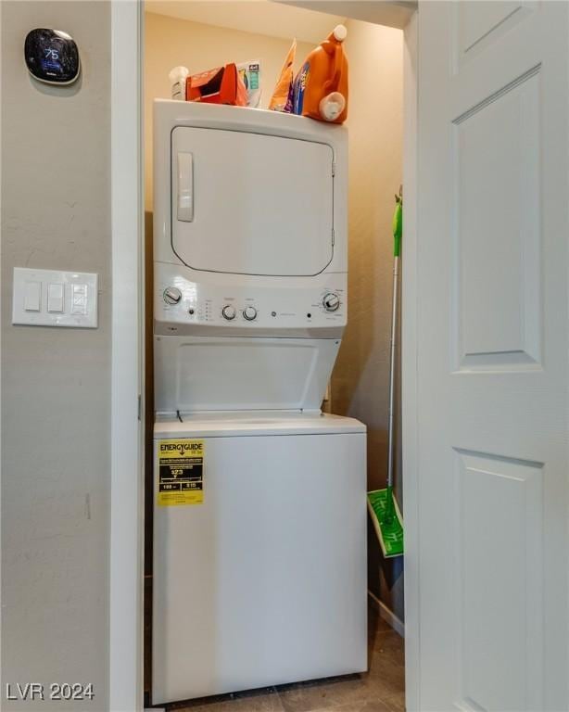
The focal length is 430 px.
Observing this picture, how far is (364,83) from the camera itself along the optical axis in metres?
2.11

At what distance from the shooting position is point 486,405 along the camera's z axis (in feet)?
3.14

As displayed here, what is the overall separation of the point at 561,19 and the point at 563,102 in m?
0.16

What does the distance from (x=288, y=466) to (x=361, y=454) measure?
10.4 inches

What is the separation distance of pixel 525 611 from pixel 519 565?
0.28 ft

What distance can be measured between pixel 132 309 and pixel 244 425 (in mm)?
608

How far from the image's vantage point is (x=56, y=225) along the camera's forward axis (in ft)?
3.10

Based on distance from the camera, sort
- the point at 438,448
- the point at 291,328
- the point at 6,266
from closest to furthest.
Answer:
the point at 6,266 → the point at 438,448 → the point at 291,328

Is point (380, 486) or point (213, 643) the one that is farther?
point (380, 486)

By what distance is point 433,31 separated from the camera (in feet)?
3.79

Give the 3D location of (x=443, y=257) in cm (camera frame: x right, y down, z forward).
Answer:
(41, -25, 110)

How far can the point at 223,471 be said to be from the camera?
135 centimetres

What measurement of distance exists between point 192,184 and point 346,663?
169 cm

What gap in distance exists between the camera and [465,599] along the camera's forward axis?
39.8 inches

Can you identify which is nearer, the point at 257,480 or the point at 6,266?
the point at 6,266

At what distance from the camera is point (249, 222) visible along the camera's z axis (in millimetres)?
1537

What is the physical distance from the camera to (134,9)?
0.99 meters

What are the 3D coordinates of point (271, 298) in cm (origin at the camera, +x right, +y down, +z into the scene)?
(-5, -21, 155)

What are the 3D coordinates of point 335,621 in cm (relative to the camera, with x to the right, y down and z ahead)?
(17, 87, 141)

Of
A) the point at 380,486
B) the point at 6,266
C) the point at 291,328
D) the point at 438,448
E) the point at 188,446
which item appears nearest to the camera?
the point at 6,266

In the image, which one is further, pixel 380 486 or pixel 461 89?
pixel 380 486

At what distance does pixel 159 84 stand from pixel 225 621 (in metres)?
2.41

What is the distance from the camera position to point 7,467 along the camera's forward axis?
91 cm
